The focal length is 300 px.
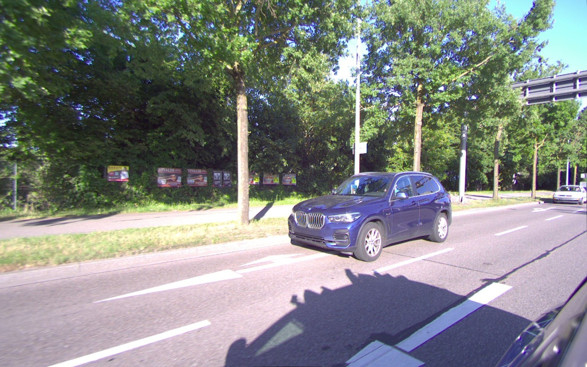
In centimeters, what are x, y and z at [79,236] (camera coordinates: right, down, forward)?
(-479, 125, 690)

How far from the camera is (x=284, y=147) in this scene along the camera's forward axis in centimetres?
1723

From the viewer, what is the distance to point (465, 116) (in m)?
15.8

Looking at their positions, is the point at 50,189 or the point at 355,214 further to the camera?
the point at 50,189

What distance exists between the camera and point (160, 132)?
1441 centimetres

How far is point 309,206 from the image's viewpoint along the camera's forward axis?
6.41 metres

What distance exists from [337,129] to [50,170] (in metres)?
14.6

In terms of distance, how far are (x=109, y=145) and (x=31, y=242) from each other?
659 centimetres

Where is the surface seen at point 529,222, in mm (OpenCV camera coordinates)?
(8853, 1503, 11202)

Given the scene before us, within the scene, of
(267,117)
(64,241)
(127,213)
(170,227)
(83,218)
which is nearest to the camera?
(64,241)

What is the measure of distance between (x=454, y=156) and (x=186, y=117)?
3655cm

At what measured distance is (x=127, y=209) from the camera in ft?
37.5

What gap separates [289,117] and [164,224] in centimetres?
1143

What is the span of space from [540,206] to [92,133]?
24443mm

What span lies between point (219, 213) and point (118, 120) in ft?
25.9

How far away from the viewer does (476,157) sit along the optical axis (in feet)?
132

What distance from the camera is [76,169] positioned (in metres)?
11.4

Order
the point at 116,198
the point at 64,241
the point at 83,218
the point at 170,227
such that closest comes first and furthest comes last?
the point at 64,241 → the point at 170,227 → the point at 83,218 → the point at 116,198

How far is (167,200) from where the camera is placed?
13983 millimetres

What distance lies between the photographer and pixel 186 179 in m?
15.1

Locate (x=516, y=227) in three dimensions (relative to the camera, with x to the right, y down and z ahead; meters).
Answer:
(7.30, 1.48, 9.76)

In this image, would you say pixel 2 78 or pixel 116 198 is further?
pixel 116 198
